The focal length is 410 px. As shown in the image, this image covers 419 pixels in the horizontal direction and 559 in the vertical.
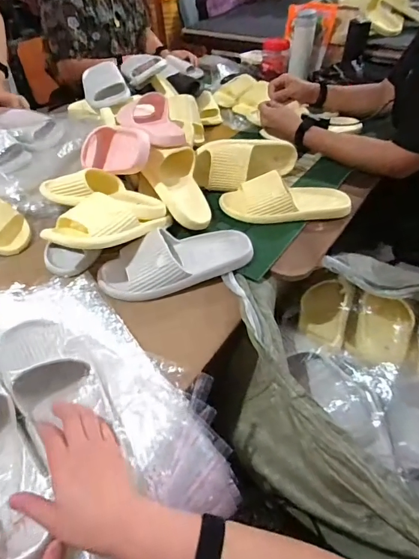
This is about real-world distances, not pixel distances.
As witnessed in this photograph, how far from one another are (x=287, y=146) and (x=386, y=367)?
0.52m

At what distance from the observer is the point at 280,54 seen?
149.3cm

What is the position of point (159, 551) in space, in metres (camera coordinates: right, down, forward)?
(-0.047, 0.244, 0.400)

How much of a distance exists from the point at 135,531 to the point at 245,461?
31.7 cm

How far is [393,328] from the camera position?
0.82m

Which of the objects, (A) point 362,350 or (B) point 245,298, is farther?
(A) point 362,350

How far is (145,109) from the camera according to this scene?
96.0cm

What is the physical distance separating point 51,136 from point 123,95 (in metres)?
0.22

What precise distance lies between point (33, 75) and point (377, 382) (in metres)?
1.82

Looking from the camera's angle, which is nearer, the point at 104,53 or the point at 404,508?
the point at 404,508

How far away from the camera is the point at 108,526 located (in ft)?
1.33

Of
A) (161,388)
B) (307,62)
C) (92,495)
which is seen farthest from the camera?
(307,62)

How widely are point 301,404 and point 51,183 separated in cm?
61.5

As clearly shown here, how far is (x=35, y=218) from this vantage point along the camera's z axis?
0.84 metres

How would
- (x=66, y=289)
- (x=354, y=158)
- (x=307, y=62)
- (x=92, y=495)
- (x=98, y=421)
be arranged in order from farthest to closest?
1. (x=307, y=62)
2. (x=354, y=158)
3. (x=66, y=289)
4. (x=98, y=421)
5. (x=92, y=495)

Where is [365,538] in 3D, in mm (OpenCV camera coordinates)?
(187, 311, 559)

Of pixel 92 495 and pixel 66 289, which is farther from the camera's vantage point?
pixel 66 289

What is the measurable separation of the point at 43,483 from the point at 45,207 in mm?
573

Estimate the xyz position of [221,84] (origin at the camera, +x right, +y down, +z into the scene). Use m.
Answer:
(0.044, -0.684, 1.384)

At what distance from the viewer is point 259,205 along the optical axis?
2.709 ft

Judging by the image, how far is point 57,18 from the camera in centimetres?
136.2

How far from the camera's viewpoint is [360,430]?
672 mm

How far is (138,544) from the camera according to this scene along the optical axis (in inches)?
15.82
